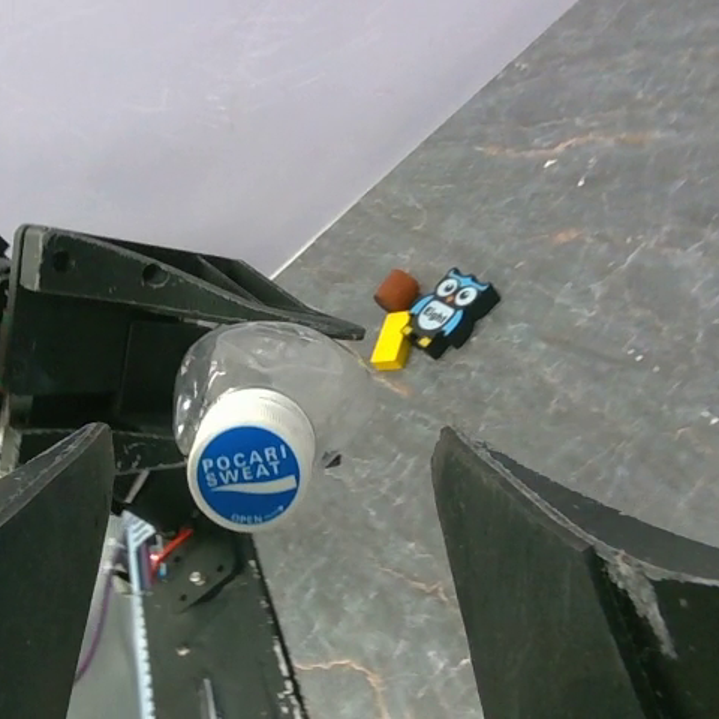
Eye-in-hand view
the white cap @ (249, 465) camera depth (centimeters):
15.2
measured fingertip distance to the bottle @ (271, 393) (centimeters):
2.1
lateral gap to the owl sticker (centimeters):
13.9 right
